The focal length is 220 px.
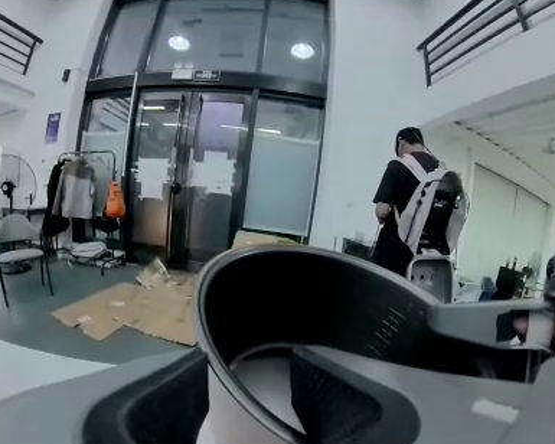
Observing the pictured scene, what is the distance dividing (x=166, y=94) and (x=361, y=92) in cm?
247.8

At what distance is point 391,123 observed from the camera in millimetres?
2547

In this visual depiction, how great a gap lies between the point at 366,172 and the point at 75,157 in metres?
3.752

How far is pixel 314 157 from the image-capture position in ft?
9.266

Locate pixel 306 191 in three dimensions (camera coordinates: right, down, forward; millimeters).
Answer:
(377, -405, 2858)

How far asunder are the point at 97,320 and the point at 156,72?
3.051 m

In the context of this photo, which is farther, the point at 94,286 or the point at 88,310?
the point at 94,286

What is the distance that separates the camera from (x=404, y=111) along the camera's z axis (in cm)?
254.0

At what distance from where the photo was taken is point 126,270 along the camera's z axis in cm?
234.4

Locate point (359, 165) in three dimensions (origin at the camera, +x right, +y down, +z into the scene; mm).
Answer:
(988, -687, 2569)

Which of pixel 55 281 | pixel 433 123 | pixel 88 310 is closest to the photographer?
pixel 88 310

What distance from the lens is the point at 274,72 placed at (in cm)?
265.5

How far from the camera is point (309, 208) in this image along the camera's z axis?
2.883 m

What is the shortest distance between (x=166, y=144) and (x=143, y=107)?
0.672m

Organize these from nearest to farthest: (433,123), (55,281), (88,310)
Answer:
1. (88,310)
2. (55,281)
3. (433,123)

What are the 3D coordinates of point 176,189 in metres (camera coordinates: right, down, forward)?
(-1.297, -0.443, 2.638)

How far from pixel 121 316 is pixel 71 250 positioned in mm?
1710

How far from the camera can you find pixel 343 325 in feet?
0.586

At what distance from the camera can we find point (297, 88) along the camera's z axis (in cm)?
264.8

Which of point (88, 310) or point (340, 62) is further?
point (340, 62)

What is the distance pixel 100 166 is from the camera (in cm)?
230.2

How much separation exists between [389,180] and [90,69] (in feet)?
13.536

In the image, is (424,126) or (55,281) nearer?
(55,281)
